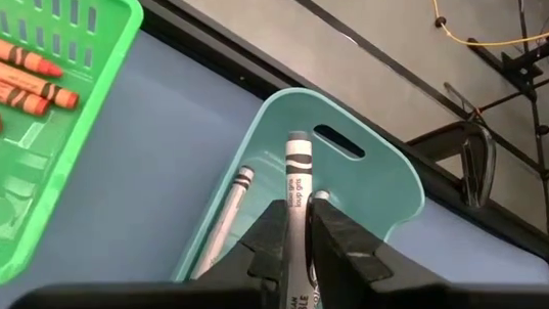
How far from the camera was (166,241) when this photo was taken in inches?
6.45

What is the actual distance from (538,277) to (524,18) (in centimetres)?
325.1

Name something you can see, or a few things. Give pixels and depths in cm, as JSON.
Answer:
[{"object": "white crayon", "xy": [231, 213], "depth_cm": 12.6}, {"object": "teal basket", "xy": [355, 182], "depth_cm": 19.8}, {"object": "green basket", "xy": [37, 131], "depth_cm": 15.1}, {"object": "grey crayon", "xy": [296, 172], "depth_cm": 10.4}]

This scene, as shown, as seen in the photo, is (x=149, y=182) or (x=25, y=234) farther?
(x=149, y=182)

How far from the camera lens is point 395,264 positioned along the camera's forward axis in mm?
63

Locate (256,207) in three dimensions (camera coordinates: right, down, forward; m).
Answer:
(-0.011, 0.030, 0.189)

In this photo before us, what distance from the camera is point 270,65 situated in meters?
0.212

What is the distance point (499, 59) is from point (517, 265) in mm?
2509

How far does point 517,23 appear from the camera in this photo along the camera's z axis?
264.6 cm

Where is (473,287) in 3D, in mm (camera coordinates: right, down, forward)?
(22, 15, 37)

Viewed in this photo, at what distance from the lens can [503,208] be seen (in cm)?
28.8

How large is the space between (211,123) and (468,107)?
2.077 m

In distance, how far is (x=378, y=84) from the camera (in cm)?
159.3

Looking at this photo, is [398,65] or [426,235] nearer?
[426,235]

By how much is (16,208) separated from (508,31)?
3.161m

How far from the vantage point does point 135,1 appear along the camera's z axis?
0.437 feet

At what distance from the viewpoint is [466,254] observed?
26.5cm

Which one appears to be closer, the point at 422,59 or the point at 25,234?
the point at 25,234
